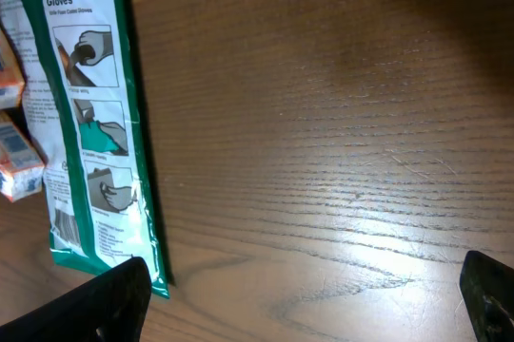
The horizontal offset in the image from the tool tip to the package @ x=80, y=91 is 16 cm to the left.
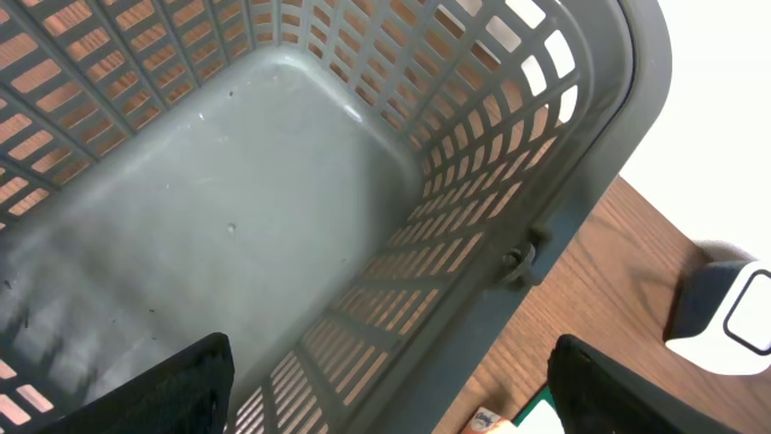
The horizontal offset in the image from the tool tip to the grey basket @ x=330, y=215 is 6 cm to the left.
